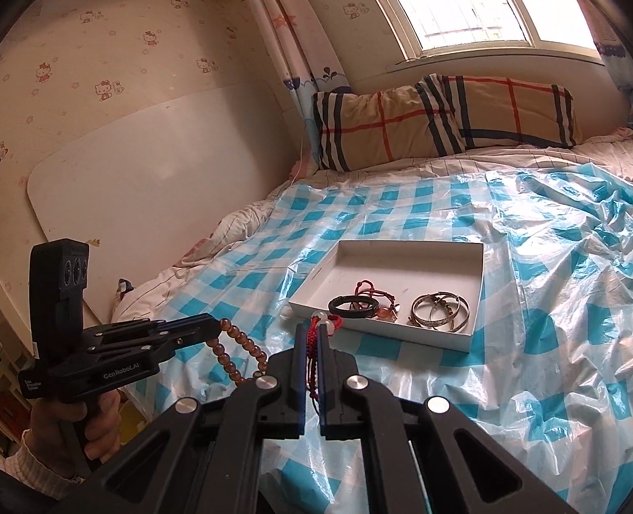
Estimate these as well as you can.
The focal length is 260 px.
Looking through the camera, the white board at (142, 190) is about 753mm away.
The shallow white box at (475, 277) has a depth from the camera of 341mm.
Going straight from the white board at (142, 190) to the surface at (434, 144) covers 1093mm.
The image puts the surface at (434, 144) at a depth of 842mm.
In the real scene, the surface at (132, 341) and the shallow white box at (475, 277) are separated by 426mm, point to point.
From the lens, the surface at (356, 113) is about 959mm away.
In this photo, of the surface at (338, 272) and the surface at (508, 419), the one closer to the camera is the surface at (508, 419).
